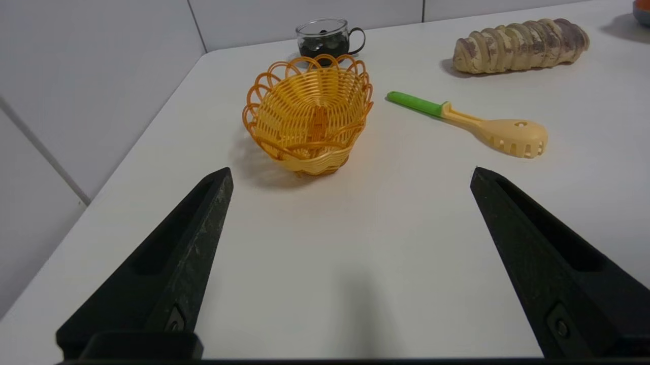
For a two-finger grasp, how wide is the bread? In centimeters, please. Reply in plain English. It measures about 5.7 centimeters.
